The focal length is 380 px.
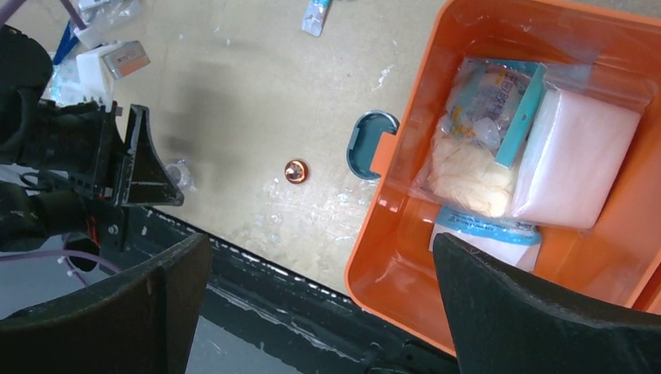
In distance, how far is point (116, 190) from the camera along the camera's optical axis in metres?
0.362

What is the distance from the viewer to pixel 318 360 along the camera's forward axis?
1.410 ft

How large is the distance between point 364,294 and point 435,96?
0.523ft

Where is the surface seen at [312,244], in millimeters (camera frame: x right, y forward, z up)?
(-20, 423, -64)

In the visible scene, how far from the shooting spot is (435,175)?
1.102 ft

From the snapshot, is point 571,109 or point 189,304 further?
point 571,109

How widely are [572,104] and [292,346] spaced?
371 millimetres

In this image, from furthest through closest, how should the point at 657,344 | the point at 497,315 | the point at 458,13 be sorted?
the point at 458,13
the point at 497,315
the point at 657,344

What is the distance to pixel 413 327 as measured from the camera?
260 mm

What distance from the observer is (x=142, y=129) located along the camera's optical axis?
0.368 metres

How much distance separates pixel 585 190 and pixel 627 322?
0.264 metres

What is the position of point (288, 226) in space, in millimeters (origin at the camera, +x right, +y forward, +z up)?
(-49, 433, -46)

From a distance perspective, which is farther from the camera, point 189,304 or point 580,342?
point 189,304

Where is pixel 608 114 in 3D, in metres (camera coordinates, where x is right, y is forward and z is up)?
(0.198, 0.271, 0.051)

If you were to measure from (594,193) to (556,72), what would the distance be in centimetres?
9.5

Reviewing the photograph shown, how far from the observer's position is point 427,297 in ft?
1.016

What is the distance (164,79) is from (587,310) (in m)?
0.505

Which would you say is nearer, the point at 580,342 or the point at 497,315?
the point at 580,342

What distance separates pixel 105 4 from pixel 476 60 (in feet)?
1.543

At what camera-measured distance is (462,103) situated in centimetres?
31.5

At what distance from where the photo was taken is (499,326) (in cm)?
9.3

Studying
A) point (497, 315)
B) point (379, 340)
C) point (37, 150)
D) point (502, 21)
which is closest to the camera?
point (497, 315)

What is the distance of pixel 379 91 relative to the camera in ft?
1.214
